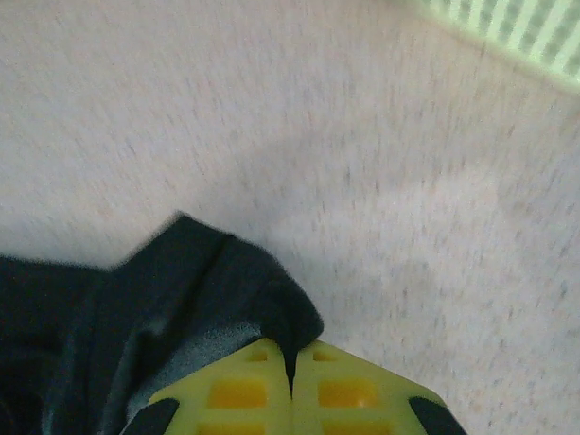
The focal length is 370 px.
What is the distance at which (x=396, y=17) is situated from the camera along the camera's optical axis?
0.931 feet

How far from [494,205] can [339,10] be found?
0.194 m

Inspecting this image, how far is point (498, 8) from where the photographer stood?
0.220 meters

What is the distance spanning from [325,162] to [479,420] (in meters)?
0.197

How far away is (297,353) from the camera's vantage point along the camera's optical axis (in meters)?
0.080

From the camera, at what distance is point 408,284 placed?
9.83 inches

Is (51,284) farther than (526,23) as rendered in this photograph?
Yes

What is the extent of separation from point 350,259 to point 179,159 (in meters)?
0.171

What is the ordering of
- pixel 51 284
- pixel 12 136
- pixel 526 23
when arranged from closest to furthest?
pixel 526 23
pixel 51 284
pixel 12 136

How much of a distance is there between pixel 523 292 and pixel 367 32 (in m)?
0.218

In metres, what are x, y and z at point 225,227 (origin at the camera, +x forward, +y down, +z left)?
(0.297, 0.008, 0.052)

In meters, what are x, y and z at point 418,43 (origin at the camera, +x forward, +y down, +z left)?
(0.276, -0.130, -0.096)

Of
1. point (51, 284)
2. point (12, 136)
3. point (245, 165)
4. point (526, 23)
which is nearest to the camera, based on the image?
point (526, 23)

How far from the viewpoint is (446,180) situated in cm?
25.4

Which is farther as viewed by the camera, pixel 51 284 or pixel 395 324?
pixel 51 284

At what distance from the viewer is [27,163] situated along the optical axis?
37.6cm

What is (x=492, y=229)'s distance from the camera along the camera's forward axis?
240mm

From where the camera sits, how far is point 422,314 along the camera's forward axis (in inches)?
9.61

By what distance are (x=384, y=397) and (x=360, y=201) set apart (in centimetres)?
21.2

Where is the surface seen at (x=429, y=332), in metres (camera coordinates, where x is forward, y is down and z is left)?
(0.241, 0.075, -0.091)

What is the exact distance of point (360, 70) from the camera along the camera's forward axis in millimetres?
285
